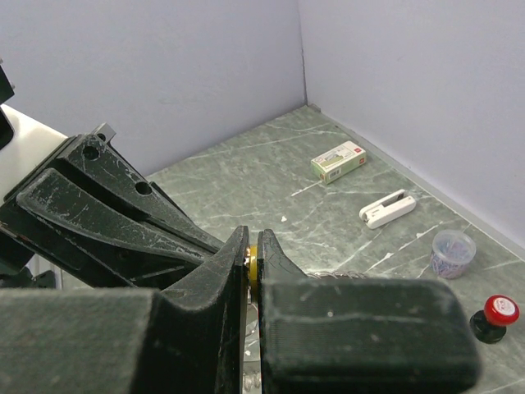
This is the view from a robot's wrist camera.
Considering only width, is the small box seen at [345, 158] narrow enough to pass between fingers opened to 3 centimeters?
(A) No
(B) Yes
A
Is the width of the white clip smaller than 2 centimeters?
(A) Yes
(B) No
B
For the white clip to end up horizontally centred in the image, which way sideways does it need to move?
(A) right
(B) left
B
